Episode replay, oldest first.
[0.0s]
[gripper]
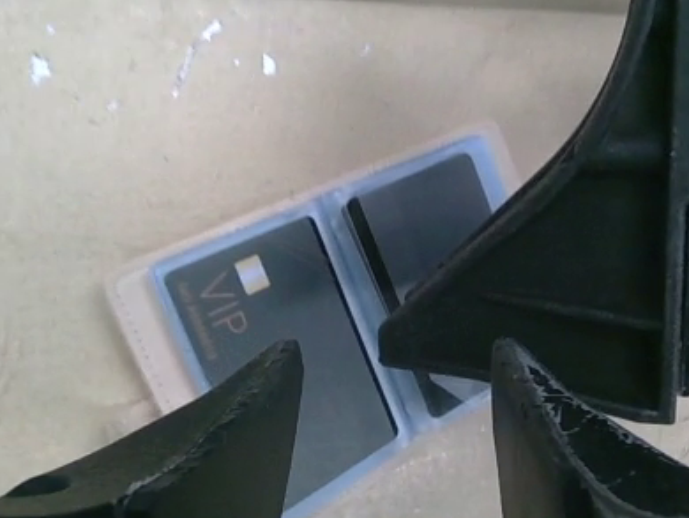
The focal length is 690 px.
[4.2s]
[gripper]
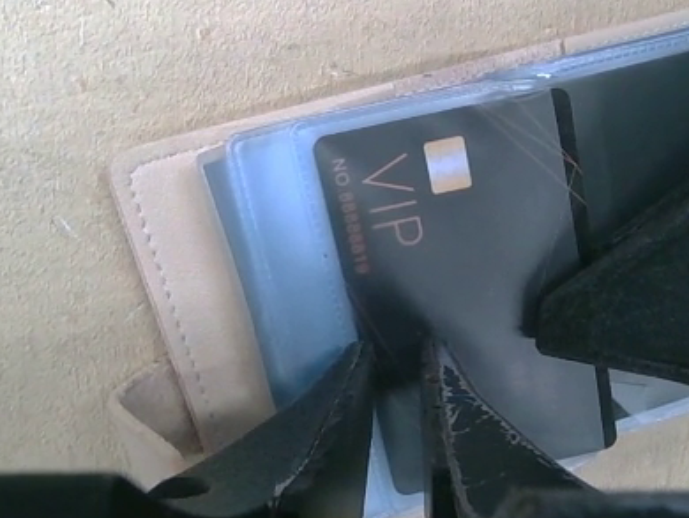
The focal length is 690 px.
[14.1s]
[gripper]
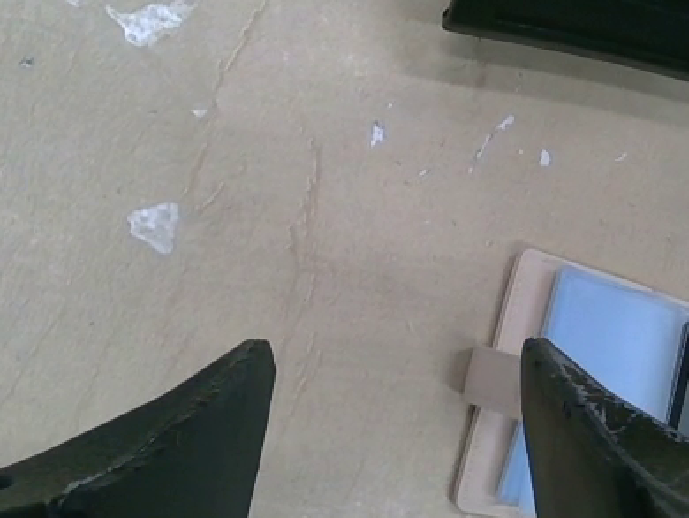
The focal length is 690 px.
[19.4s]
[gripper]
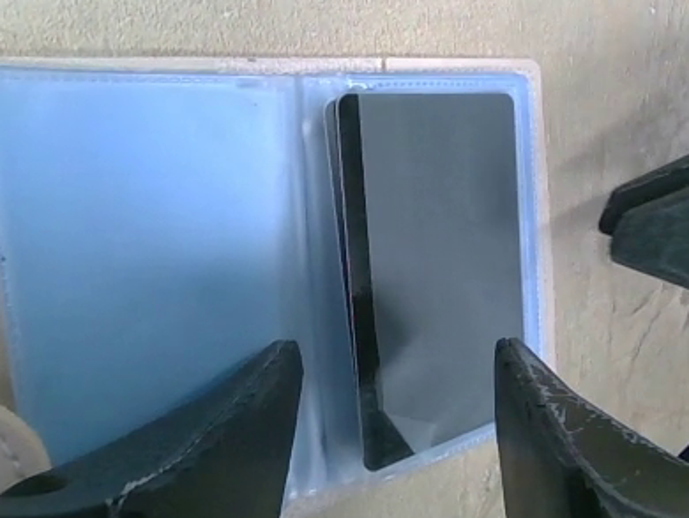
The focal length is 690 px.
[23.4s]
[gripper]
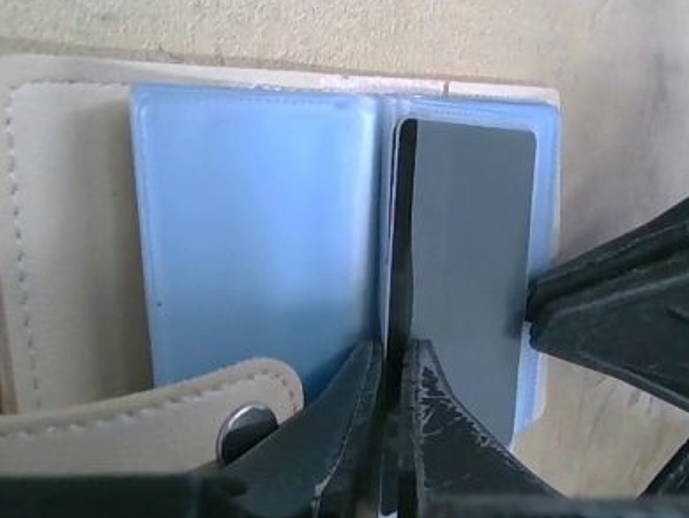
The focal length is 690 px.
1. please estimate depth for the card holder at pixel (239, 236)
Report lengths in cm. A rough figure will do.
12 centimetres
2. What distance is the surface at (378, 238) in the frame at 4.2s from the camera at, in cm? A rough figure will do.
15 centimetres
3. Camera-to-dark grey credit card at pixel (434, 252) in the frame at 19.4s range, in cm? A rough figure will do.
17 centimetres
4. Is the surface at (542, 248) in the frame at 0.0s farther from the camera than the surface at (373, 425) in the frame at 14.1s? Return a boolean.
false
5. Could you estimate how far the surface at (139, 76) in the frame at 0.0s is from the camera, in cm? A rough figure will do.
23 centimetres
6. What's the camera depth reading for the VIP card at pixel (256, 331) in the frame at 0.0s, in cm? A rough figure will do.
23 centimetres
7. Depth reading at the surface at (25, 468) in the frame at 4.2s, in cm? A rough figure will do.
15 centimetres
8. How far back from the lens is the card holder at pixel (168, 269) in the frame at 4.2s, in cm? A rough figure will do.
14 centimetres
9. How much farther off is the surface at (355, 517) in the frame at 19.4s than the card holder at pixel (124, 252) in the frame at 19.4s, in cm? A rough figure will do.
5 centimetres
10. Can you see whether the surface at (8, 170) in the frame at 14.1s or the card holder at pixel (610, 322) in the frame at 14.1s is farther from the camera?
the card holder at pixel (610, 322) in the frame at 14.1s
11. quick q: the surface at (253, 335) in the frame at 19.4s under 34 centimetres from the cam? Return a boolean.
true
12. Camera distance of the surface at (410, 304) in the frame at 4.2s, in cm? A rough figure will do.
15 centimetres
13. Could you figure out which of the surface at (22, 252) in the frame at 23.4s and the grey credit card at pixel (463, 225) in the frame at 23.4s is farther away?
the grey credit card at pixel (463, 225) in the frame at 23.4s
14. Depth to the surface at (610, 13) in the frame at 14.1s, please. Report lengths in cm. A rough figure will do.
24 centimetres
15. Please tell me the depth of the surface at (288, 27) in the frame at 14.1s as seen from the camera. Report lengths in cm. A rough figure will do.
25 centimetres
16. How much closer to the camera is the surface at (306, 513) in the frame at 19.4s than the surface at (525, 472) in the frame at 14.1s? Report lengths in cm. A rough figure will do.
10 centimetres
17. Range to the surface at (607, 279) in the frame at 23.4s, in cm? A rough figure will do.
18 centimetres
